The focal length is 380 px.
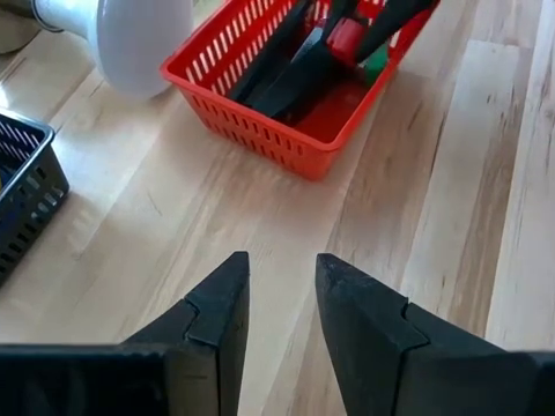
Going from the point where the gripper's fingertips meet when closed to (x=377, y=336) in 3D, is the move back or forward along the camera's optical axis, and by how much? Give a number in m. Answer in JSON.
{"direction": "back", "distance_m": 0.042}

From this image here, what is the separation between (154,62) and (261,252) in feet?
0.50

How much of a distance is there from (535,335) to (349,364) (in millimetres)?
163

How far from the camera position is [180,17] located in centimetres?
25.7

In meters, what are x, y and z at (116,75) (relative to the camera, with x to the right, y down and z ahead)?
(-0.103, -0.084, 0.231)

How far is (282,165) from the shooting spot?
0.811 ft

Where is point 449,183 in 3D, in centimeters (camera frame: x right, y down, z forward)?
(10.5, -1.5, 23.8)

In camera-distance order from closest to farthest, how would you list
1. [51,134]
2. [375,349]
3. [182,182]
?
[375,349], [51,134], [182,182]

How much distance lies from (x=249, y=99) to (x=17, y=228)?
0.537 ft

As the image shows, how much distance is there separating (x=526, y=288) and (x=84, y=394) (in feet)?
0.75

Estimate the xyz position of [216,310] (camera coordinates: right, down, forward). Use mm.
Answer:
(-12, 19, 70)

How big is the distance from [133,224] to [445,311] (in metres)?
0.19

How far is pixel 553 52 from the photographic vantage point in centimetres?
28.9

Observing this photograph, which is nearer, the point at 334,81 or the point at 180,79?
the point at 180,79

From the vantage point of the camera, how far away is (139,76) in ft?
0.81

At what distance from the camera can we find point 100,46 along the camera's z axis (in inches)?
8.39

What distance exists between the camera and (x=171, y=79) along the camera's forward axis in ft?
0.72

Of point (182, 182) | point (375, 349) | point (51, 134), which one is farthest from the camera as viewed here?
point (182, 182)

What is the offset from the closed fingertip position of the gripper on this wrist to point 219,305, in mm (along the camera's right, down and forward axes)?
(-13, -1, -38)

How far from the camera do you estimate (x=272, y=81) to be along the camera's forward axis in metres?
0.26

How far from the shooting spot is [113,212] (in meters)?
0.24

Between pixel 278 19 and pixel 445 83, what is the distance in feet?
0.44

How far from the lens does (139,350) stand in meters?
0.04

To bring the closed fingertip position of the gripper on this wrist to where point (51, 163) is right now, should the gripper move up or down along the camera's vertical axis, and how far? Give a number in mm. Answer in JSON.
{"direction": "up", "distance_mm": 46}

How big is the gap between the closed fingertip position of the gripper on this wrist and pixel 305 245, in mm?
113

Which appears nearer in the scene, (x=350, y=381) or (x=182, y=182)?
(x=350, y=381)
